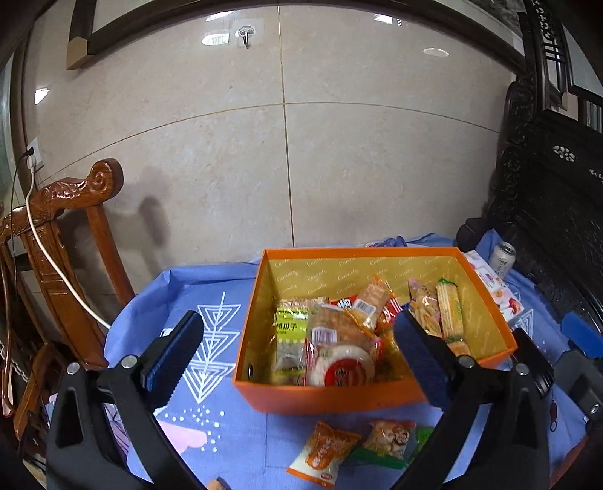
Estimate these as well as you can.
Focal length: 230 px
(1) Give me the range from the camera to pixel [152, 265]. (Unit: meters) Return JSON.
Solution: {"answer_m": 0.484}
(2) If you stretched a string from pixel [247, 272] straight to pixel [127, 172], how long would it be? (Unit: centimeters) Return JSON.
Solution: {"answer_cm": 33.1}
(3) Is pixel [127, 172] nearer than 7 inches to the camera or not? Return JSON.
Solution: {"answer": false}
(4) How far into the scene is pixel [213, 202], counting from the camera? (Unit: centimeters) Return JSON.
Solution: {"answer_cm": 41.8}
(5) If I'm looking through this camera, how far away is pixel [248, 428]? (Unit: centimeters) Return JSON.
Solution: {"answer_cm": 23.1}
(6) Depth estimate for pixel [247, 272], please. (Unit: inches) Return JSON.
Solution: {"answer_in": 18.5}
